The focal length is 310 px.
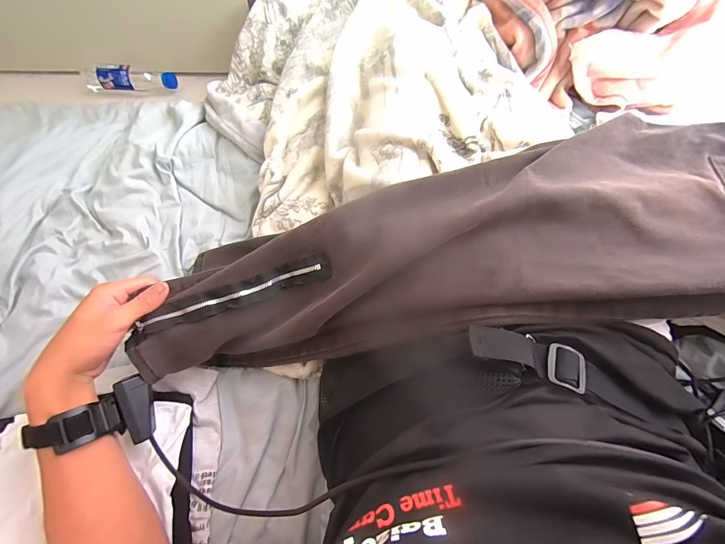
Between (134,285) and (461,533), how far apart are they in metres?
0.382

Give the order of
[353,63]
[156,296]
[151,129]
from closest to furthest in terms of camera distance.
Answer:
[156,296]
[353,63]
[151,129]

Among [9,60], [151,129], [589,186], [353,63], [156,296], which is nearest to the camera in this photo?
[589,186]

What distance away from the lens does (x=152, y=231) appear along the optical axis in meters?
0.520

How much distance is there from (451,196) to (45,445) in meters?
0.456

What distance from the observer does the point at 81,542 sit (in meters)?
0.275

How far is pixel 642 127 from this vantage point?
385 millimetres

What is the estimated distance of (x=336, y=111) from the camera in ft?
1.531

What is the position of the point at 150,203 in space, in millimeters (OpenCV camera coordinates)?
(-369, -119, 544)

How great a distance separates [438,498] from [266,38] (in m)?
0.773

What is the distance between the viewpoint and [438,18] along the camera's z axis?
20.79 inches

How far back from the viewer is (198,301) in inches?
13.79

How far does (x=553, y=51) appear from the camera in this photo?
550 millimetres

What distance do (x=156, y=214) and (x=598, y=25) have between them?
33.58 inches

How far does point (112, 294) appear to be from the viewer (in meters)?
0.336

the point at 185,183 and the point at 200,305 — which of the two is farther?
the point at 185,183

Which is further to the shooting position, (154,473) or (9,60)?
(9,60)

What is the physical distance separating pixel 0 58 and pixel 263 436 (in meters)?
1.121

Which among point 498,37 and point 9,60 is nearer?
point 498,37

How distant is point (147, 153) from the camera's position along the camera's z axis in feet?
1.822

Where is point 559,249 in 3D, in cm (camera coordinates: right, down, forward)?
(18.5, -2.1, 29.5)

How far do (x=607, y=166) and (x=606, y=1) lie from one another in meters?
0.415

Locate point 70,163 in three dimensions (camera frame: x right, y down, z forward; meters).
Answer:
(-0.540, -0.201, 0.579)
